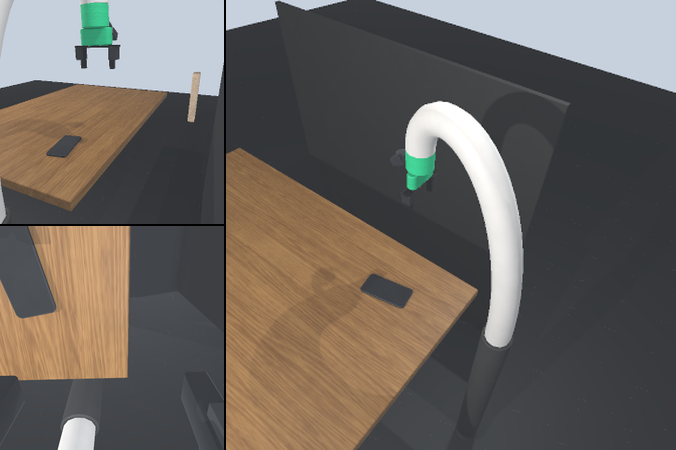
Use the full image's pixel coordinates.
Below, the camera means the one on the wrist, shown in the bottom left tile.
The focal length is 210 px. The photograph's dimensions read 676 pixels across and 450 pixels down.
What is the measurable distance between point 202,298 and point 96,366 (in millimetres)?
601

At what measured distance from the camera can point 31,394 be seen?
152.0 cm

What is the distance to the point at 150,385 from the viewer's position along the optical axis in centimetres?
148.0

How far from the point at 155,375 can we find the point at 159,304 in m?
0.524

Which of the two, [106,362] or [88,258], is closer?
[88,258]

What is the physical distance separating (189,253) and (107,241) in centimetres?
78.2

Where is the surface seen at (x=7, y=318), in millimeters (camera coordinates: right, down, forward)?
(-188, -35, 389)

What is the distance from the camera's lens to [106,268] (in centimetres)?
34.7

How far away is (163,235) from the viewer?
1047 millimetres

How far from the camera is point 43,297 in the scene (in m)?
0.363

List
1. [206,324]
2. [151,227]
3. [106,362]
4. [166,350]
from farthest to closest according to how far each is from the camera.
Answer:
[166,350] → [206,324] → [151,227] → [106,362]

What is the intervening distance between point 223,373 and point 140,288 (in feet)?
2.846

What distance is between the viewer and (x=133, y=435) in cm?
172.0

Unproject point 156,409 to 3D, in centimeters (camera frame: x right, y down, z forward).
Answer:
(34.7, 55.9, 159.0)

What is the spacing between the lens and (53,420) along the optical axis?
64.55 inches

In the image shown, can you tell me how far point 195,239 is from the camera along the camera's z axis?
0.892 meters

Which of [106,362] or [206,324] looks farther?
[206,324]
